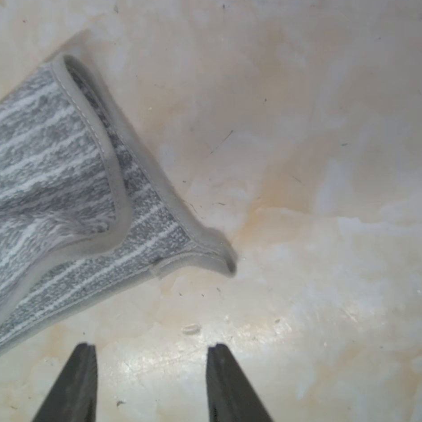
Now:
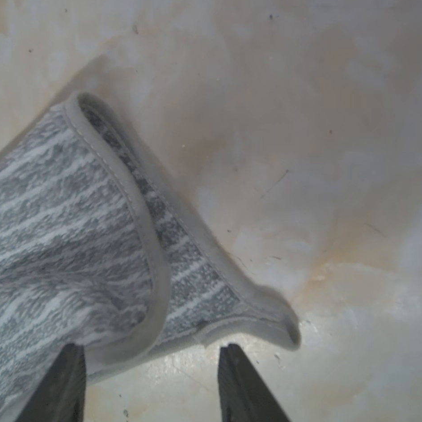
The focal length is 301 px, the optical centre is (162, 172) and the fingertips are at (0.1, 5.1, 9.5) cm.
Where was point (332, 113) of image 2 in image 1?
[267, 86]
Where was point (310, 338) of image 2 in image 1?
[245, 270]
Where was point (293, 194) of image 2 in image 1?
[236, 150]
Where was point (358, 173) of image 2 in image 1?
[285, 134]
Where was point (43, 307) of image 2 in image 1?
[20, 234]
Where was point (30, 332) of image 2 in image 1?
[6, 266]
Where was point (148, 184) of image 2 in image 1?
[119, 139]
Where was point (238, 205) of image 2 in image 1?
[192, 160]
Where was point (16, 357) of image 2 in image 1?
out of view
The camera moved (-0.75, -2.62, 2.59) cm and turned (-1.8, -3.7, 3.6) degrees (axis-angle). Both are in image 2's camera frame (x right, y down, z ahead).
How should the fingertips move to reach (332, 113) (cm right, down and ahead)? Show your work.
Same point in image 1: (267, 86)
Lens distortion: small
With the camera's turn undone = (267, 86) rotated by (1.8, 3.7, -3.6) degrees = (284, 66)
Disparity in x = 284 - 332 = -48 px
Pixels from centre = 284 - 162 = 122 px
Depth = (focal length * move right - pixels from centre * move ahead) / disparity = (301 * (-0.75) - 122 * 2.59) / (-48) = (-225.75 - 315.98) / (-48) = -541.73 / (-48) = 11.3 cm
Right of the camera = (x - centre x) * depth / focal length = (332 - 162) * 11.3 / 301 = 6.4 cm
Down from the camera = (y - centre y) * depth / focal length = (113 - 172) * 11.3 / 301 = -2.2 cm
From the fingertips = (right, down, depth) - fingertips = (6.4, -2.2, 11.3) - (0.1, 5.1, 9.5) = (6.3, -7.3, 1.8) cm
Would closing now pinch that exact spot? no
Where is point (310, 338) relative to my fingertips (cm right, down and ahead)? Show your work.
Same point in image 1: (245, 270)
Lens distortion: small
With the camera's turn undone = (245, 270) rotated by (1.8, 3.7, -3.6) degrees = (271, 256)
Disparity in y = 256 - 338 = -82 px
Pixels from centre = 256 - 172 = 84 px
Depth = (focal length * move down - pixels from centre * move ahead) / disparity = (301 * (-2.62) - 84 * 2.59) / (-82) = (-788.62 - 217.56) / (-82) = -1006.18 / (-82) = 12.3 cm
Right of the camera ~ 6.1 cm
Down from the camera ~ 6.3 cm
From the fingertips = (right, down, depth) - fingertips = (6.1, 6.3, 12.3) - (0.1, 5.1, 9.5) = (6.0, 1.2, 2.8) cm
Would closing now pinch that exact spot? no
